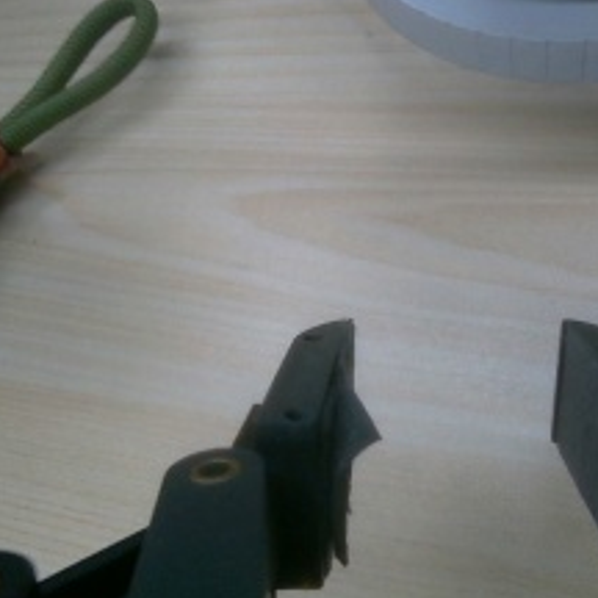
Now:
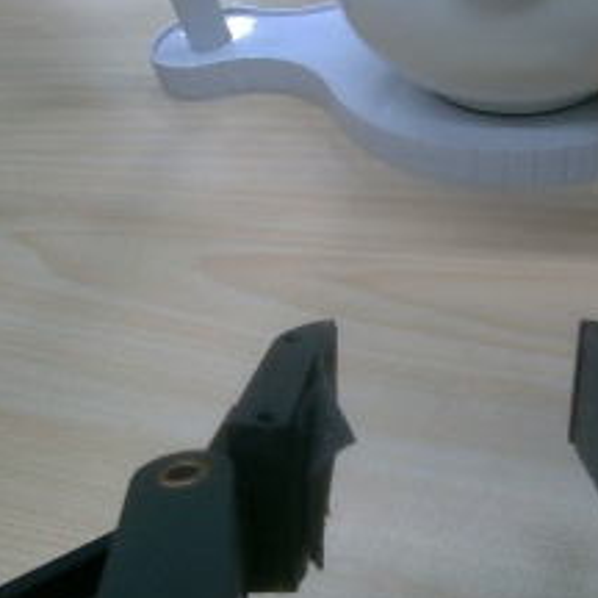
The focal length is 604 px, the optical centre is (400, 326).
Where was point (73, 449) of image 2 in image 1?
[148, 434]
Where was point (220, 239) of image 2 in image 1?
[253, 172]
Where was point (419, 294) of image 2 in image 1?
[490, 236]
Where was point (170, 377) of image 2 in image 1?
[230, 349]
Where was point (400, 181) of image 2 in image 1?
[452, 80]
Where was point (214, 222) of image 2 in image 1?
[243, 150]
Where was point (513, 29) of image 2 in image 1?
out of view
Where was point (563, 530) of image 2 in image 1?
out of view
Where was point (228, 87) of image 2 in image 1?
out of view
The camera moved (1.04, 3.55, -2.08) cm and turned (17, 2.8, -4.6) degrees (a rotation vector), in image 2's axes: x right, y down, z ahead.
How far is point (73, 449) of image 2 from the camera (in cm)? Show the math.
Same point in image 1: (148, 434)
Lens distortion: small
Corrected for the turn = (148, 434) rotated by (-17, -2.8, 4.6) degrees = (68, 615)
Disparity in y = 615 - 449 = 166 px
Pixels from centre = 615 - 326 = 289 px
Depth = (focal length * move down - pixels from centre * move ahead) / disparity = (604 * 3.55 - 289 * (-2.08)) / 166 = (2144.2 - (-601.12)) / 166 = 2745.32 / 166 = 16.5 cm
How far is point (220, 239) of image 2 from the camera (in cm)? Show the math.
Same point in image 1: (253, 172)
Lens distortion: small
Corrected for the turn = (253, 172) rotated by (-17, -2.8, 4.6) degrees = (232, 341)
Disparity in y = 341 - 239 = 102 px
Pixels from centre = 341 - 326 = 15 px
Depth = (focal length * move down - pixels from centre * move ahead) / disparity = (604 * 3.55 - 15 * (-2.08)) / 102 = (2144.2 - (-31.2)) / 102 = 2175.4 / 102 = 21.3 cm
